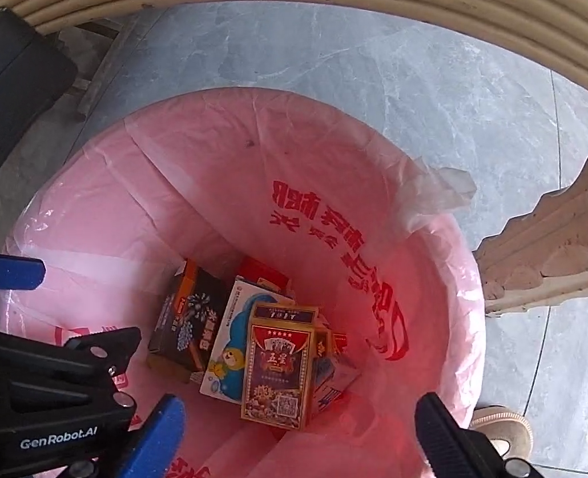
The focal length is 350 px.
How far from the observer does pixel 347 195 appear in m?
0.198

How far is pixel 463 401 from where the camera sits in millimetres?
118

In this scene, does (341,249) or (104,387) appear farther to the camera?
(341,249)

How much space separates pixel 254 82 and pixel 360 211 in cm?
41.1

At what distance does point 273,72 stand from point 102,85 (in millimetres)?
341

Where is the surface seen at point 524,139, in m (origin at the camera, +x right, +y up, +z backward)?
(0.358, 0.176, -0.457)

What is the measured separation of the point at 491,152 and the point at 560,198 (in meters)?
0.300

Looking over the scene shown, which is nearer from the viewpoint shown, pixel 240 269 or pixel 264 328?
pixel 264 328

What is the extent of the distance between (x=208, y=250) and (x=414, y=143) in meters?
0.321

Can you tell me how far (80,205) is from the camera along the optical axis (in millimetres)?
189

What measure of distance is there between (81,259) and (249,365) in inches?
6.45

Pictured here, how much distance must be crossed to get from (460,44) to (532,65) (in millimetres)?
154

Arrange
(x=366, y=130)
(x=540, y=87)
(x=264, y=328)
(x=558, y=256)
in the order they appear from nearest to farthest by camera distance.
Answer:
(x=366, y=130)
(x=558, y=256)
(x=264, y=328)
(x=540, y=87)

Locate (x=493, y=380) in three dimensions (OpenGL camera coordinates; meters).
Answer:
(0.251, -0.165, -0.360)

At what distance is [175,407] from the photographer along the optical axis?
96mm

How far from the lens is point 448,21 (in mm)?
77

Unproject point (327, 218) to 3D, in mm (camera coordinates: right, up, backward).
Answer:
(23, 15, -245)

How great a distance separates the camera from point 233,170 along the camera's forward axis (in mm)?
224

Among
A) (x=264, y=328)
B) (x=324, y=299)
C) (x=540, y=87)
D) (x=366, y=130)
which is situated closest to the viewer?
(x=366, y=130)

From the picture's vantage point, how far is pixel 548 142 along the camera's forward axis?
453 millimetres

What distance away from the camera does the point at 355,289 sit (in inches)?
10.88

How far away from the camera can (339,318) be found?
305 mm

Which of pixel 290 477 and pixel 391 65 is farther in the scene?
pixel 391 65
